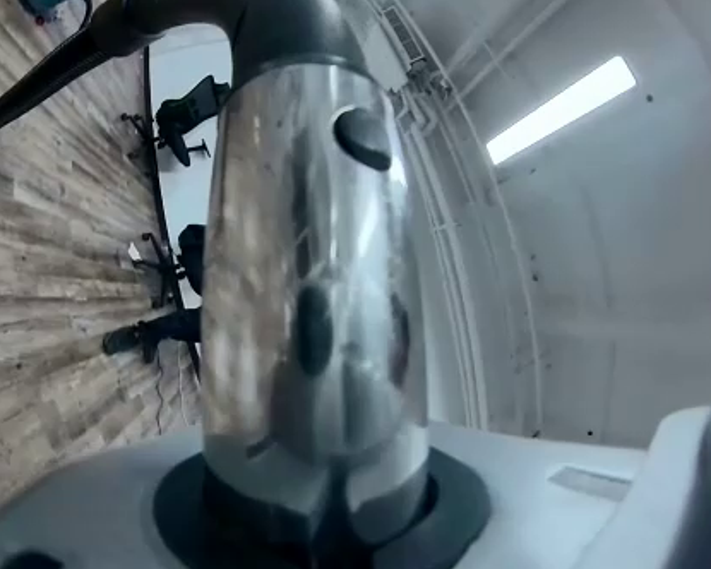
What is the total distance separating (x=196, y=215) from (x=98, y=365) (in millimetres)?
1842

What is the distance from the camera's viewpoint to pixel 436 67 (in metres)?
2.249

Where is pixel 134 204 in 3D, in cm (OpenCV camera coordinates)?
(-179.6, -67.5, 162.0)

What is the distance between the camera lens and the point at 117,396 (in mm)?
922

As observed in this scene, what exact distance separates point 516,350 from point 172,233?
406.5cm

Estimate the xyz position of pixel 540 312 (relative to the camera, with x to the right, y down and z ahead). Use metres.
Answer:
(2.119, 0.318, 2.750)

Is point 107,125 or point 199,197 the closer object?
point 107,125

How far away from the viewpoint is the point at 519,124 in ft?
5.212

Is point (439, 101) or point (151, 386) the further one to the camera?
point (439, 101)

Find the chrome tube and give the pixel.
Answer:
[307,309]

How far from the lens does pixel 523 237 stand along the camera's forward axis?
271.3 centimetres

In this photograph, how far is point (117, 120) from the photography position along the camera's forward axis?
1.388 meters

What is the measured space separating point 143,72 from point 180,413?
3.968m

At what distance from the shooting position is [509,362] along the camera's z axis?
300.1cm

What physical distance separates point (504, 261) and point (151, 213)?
381.2 centimetres

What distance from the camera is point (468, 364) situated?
8.745 ft

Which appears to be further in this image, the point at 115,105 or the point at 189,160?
the point at 189,160

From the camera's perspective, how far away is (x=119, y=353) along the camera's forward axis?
3.451 ft
